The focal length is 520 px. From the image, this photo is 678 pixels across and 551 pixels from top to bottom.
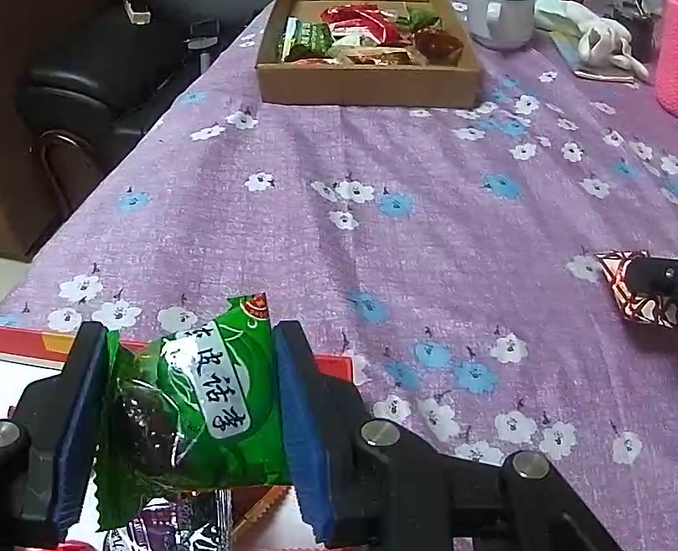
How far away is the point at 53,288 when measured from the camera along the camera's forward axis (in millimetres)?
278

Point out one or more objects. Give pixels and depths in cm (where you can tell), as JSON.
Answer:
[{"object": "brown cardboard tray", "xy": [369, 60], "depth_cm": 44.6}, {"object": "red candy", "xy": [634, 309]}, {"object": "brown armchair", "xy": [12, 44], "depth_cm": 103.8}, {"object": "white mug", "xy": [498, 11], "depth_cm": 48.0}, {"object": "green snack packet", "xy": [194, 415], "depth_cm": 9.8}]

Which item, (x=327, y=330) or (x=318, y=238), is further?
(x=318, y=238)

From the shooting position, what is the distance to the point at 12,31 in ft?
3.359

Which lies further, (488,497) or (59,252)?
(59,252)

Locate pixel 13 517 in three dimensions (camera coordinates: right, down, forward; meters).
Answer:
(-0.042, 0.036, 0.057)

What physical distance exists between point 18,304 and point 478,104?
405 mm

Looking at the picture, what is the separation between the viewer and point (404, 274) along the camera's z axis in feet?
0.997

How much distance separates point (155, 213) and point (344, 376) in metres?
0.185

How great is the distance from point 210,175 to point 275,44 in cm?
23.0

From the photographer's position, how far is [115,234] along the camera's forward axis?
1.029ft

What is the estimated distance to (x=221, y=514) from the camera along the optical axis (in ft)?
0.551

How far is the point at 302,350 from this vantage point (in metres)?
0.106

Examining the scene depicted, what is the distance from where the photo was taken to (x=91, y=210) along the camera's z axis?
1.082ft

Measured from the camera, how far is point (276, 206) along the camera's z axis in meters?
0.341

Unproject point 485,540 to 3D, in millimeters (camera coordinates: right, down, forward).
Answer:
(27, 43, 75)

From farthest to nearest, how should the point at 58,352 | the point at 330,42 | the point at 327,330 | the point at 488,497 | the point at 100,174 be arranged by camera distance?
the point at 100,174, the point at 330,42, the point at 327,330, the point at 58,352, the point at 488,497

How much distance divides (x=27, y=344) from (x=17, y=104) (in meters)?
1.233
